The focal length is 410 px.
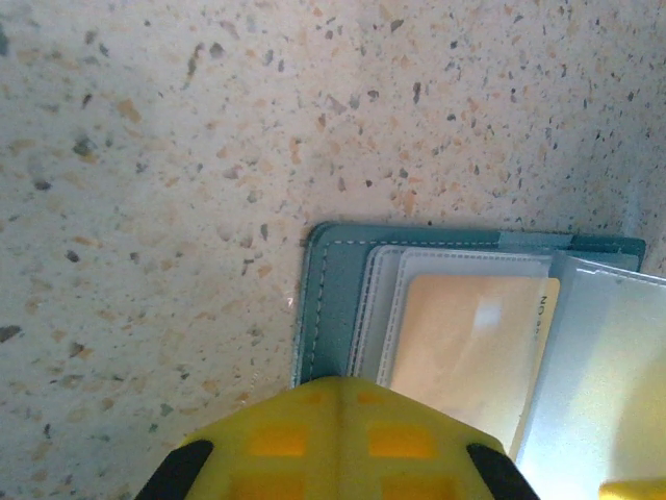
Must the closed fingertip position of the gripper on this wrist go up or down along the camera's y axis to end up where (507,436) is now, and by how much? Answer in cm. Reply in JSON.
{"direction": "down", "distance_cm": 2.1}

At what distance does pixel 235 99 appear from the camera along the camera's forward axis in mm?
68

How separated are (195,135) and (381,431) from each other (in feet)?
0.194

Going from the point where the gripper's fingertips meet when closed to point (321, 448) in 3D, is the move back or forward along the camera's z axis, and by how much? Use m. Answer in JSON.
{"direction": "back", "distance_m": 0.030}

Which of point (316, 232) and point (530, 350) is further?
point (530, 350)

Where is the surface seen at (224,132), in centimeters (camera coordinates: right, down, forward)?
(-1.8, -2.0, 6.8)

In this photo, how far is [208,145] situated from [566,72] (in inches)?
4.27

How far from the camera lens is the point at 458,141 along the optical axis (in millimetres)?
100

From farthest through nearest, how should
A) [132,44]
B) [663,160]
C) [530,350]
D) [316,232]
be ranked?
[663,160]
[530,350]
[316,232]
[132,44]

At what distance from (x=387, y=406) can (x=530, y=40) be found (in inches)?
3.89

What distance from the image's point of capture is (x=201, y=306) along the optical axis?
7.3cm

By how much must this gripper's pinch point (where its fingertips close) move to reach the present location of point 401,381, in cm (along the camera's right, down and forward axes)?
(1.5, -0.3, 0.1)

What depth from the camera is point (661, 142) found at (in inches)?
6.50

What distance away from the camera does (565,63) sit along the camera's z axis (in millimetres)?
116

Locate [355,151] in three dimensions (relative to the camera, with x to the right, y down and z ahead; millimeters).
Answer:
(5, -20, 84)

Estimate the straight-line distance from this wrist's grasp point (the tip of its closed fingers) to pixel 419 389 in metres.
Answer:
0.020

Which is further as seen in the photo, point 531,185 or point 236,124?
point 531,185

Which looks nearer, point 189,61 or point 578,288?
point 189,61

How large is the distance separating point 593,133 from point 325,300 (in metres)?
0.113

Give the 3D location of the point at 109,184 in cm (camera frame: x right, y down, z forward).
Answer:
(-3.4, -1.0, 6.1)

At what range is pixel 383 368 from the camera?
92 millimetres

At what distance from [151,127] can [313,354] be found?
54 millimetres

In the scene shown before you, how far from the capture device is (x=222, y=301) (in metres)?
0.075

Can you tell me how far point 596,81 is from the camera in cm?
12.8

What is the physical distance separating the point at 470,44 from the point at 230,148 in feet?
0.209

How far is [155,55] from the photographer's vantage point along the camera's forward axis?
60 millimetres

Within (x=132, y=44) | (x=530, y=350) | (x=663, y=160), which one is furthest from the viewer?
(x=663, y=160)
